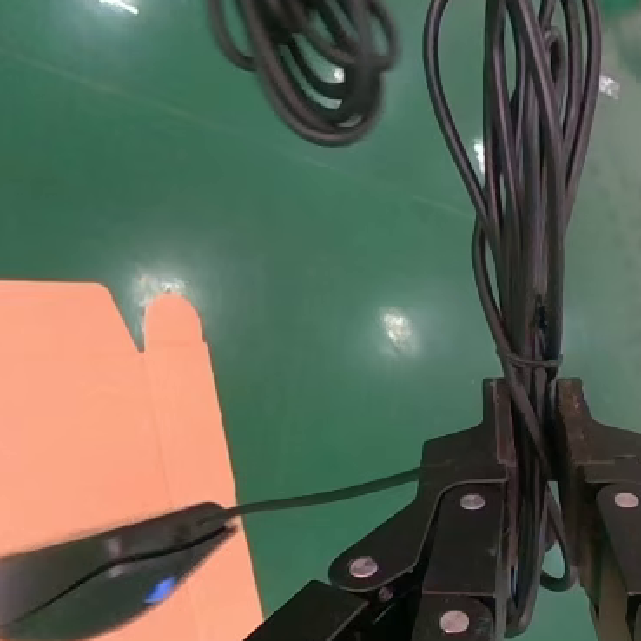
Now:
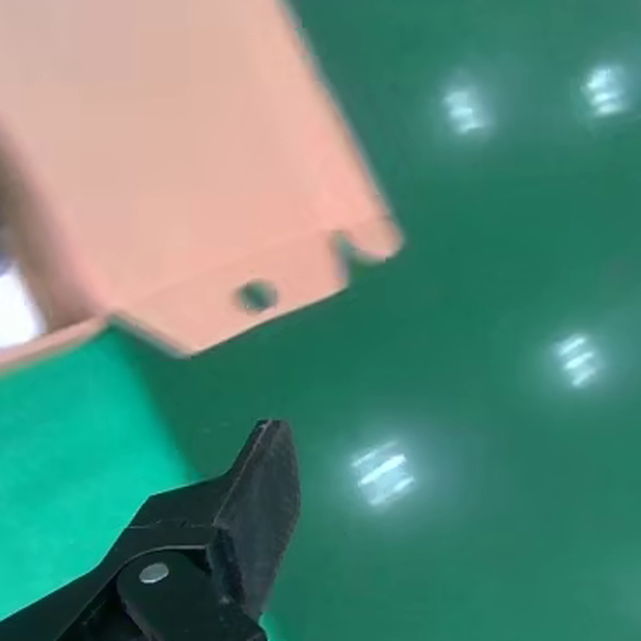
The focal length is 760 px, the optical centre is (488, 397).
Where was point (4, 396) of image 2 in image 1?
out of view
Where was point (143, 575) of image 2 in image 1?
on the gripper
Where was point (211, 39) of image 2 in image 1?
[130, 453]
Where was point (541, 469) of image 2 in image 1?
out of view
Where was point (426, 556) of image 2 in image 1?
out of view
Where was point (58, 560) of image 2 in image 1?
out of view
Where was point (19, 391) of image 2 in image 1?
out of view
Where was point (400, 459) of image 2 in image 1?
out of view
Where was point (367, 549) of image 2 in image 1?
out of view
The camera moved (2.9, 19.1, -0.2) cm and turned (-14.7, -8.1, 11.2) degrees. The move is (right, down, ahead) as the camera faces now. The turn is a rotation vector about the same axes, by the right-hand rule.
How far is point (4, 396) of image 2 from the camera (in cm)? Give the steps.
Match in image 1: out of view, so can't triangulate
Depth ≈ 44.3 cm
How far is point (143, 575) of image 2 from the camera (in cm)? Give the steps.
Match in image 1: it moves with the camera, so can't triangulate
Depth ≈ 10.0 cm
